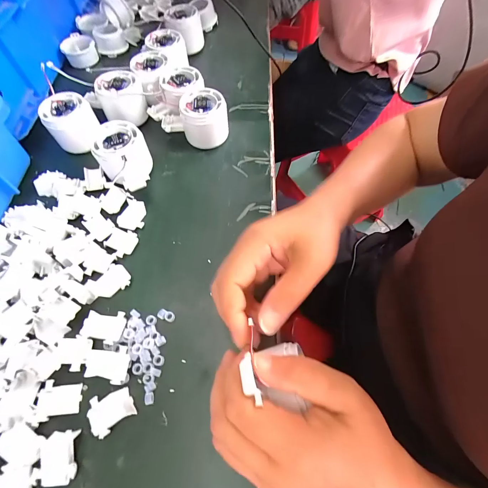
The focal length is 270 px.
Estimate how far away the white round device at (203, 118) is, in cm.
35.0
